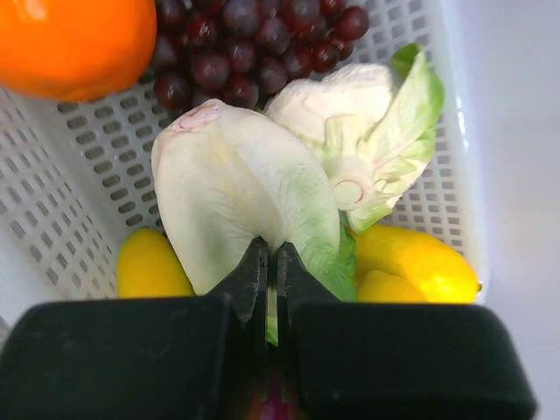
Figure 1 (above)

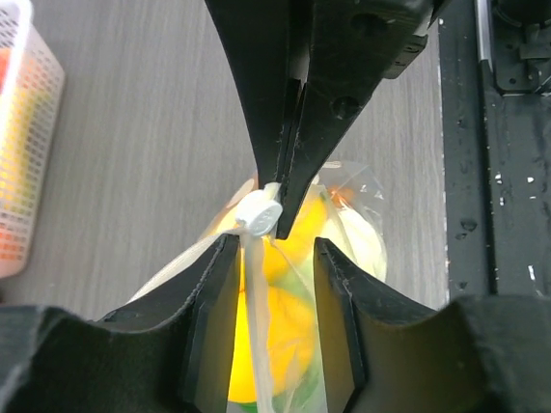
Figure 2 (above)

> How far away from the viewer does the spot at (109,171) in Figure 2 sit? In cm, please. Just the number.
46.6
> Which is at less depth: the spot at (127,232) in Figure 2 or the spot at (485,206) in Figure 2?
spot at (485,206) in Figure 2
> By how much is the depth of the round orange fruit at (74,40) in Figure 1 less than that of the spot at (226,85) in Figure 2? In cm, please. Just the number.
33.1
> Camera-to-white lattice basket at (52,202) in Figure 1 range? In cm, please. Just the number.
15.5
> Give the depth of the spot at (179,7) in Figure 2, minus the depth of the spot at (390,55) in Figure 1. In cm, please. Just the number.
27.2
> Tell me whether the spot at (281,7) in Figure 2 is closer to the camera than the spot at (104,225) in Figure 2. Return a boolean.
True
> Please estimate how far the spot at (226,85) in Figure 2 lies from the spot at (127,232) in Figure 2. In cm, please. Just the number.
20.9
